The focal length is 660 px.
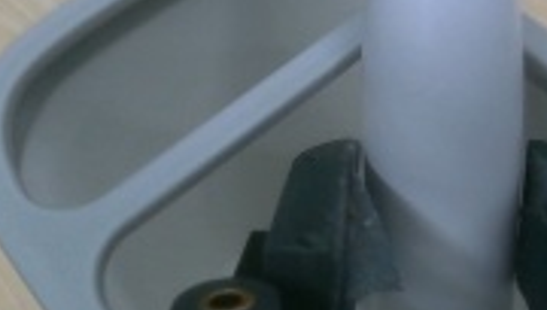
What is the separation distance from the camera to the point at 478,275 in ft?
0.280

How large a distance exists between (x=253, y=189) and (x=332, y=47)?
0.025 metres

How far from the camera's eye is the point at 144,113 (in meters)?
0.126

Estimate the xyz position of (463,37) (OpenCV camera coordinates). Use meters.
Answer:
(0.023, -0.014, 0.077)

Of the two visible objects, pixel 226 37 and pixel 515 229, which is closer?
pixel 515 229

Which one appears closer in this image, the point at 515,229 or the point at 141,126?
the point at 515,229

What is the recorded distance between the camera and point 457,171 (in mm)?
81

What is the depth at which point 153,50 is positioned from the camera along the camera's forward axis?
12.3 centimetres

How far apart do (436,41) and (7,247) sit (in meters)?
0.061

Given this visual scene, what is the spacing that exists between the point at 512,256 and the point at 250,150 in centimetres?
4.3

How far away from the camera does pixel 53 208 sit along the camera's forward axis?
9.5 cm

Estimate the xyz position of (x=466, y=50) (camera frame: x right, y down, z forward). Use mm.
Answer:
(23, -13, 77)

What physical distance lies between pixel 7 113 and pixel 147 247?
0.029 m

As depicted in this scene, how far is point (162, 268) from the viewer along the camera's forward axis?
10.2 centimetres

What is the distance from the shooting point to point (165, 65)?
126 mm

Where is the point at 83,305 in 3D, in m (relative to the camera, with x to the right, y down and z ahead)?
(-0.023, 0.019, 0.088)

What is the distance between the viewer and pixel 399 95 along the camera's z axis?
0.266ft

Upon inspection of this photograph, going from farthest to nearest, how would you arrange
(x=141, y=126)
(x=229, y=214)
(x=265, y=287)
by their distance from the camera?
(x=141, y=126)
(x=229, y=214)
(x=265, y=287)

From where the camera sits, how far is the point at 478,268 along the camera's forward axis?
0.279 ft

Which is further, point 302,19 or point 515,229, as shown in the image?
point 302,19

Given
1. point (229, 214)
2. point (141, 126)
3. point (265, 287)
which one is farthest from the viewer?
point (141, 126)
